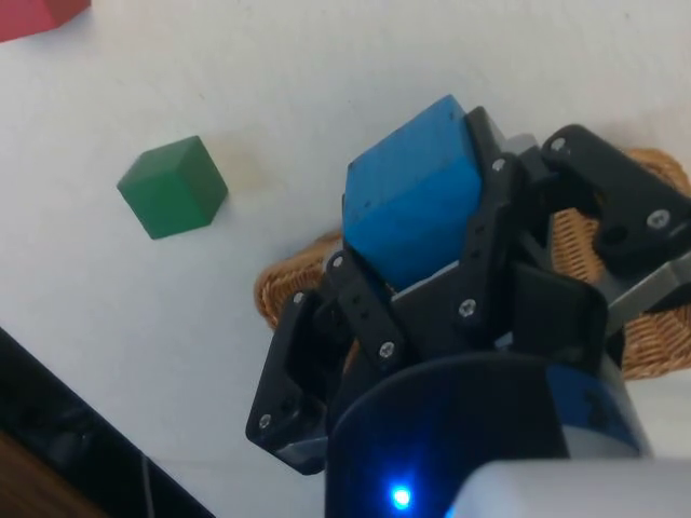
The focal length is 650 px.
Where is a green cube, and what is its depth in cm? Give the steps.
Position in the image: (174, 187)
Edge pixels: (133, 212), (216, 166)
Size in pixels = √((216 − 133)² + (212 − 166)²) = 95 px
Real size ≈ 6.9 cm
Distance from the camera = focal length × real size ÷ size in pixels = 650 × 6.9 ÷ 95 = 47.2 cm
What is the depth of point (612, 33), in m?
0.398
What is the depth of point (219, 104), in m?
0.460
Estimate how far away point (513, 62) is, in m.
0.416
